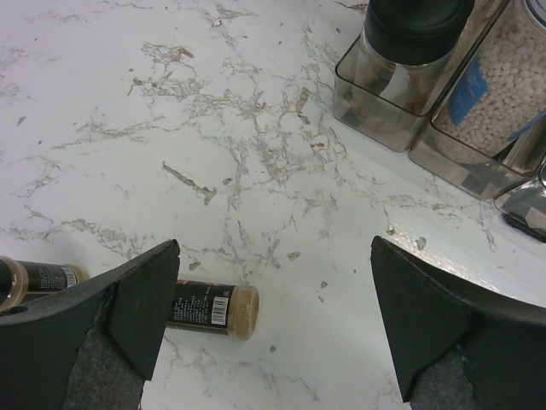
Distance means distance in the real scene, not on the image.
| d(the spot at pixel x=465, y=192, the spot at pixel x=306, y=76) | 17.9 cm |
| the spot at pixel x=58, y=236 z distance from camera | 30.7 cm |
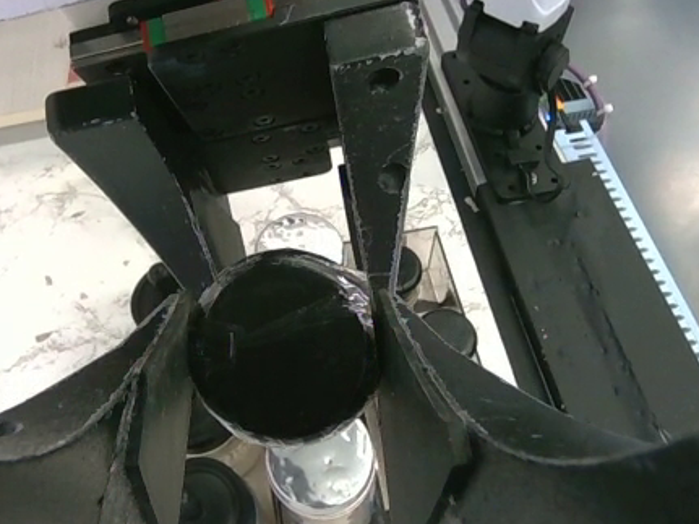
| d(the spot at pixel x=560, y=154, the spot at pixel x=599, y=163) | 3.6 cm |
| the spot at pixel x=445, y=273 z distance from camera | 52.4 cm |
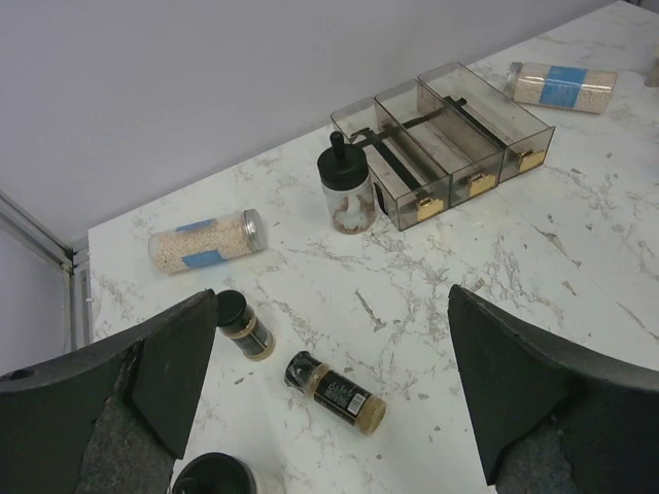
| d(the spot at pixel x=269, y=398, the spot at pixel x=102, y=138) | 44.6 cm |
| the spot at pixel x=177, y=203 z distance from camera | 66.8 cm |
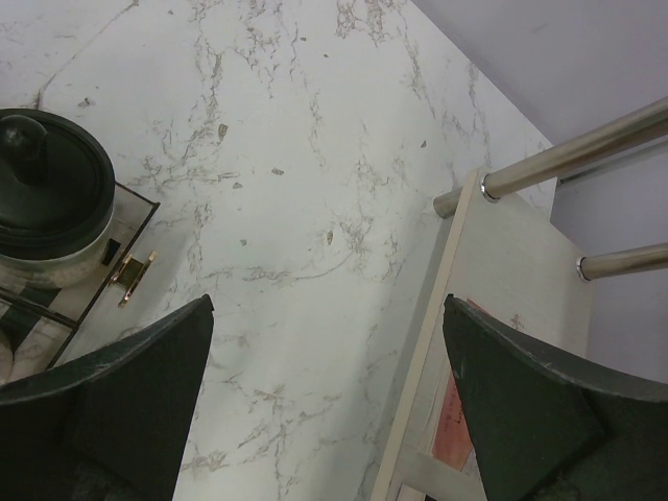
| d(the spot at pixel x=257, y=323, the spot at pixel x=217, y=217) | 8.9 cm |
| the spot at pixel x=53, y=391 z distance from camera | 7.0 cm |
